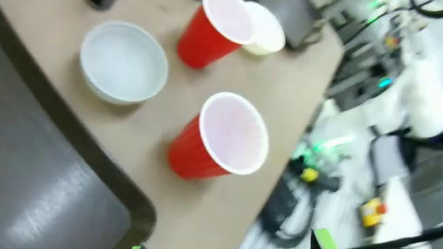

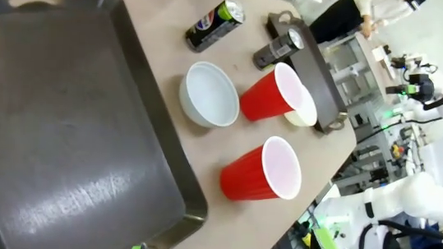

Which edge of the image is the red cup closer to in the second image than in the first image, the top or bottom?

bottom

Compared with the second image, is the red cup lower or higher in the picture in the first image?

higher

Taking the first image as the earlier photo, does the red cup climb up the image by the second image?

no

